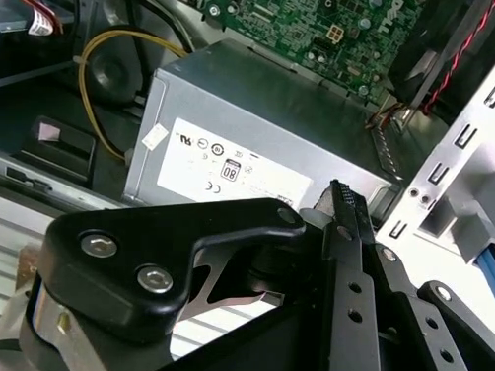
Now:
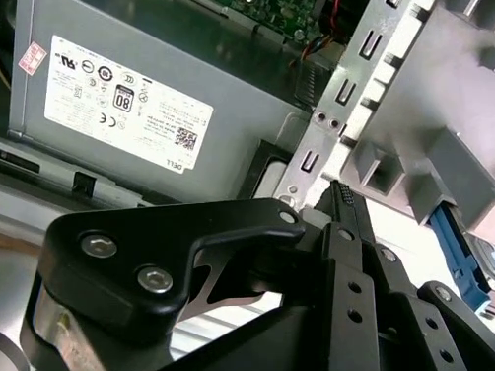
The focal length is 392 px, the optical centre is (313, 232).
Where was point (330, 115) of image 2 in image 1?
[422, 192]
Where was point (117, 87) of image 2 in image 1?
[226, 160]
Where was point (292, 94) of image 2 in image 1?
[379, 166]
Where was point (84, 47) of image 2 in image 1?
[202, 128]
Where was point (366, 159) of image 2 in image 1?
hidden
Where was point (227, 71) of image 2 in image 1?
[327, 149]
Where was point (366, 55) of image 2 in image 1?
[460, 144]
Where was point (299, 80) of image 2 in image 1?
[377, 146]
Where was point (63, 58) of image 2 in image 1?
[182, 137]
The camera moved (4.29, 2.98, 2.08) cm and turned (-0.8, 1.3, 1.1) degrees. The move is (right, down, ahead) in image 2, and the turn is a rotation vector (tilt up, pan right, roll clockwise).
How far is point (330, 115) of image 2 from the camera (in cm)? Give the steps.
Same point in image 1: (422, 192)
Lens distortion: small
With the camera's turn undone = (422, 192) rotated by (0.8, -1.3, -1.1) degrees = (412, 185)
Disparity in x = 412 − 330 = 82 px
Pixels from centre = 412 − 313 = 99 px
Depth = (focal length × move right − pixels from centre × move ahead) / disparity = (392 × 4.29 − 99 × 2.08) / 82 = (1681.68 − 205.92) / 82 = 1475.76 / 82 = 18.0 cm
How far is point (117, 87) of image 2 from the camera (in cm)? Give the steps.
Same point in image 1: (226, 160)
Lens distortion: small
With the camera's turn undone = (226, 160) rotated by (0.8, -1.3, -1.1) degrees = (215, 156)
Disparity in x = 215 − 117 = 98 px
Pixels from centre = 215 − 313 = -98 px
Depth = (focal length × move right − pixels from centre × move ahead) / disparity = (392 × 4.29 − (-98) × 2.08) / 98 = (1681.68 − (-203.84)) / 98 = 1885.52 / 98 = 19.2 cm
